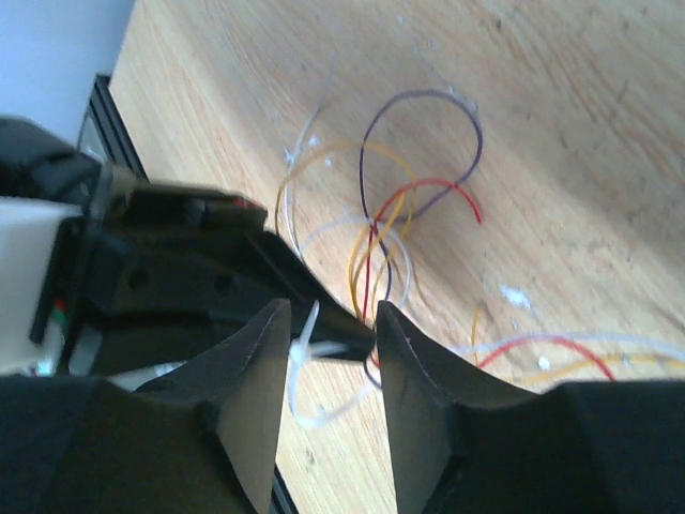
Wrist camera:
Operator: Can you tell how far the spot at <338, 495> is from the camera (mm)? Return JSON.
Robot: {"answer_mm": 301}
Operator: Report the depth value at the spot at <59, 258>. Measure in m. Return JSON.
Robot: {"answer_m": 0.136}
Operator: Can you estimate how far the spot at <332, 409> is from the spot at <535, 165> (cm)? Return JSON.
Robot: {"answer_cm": 21.0}
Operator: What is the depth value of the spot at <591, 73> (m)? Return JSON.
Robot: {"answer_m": 0.190}
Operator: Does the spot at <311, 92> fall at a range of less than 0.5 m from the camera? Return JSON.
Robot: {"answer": true}
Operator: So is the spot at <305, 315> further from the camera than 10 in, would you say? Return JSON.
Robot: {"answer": false}
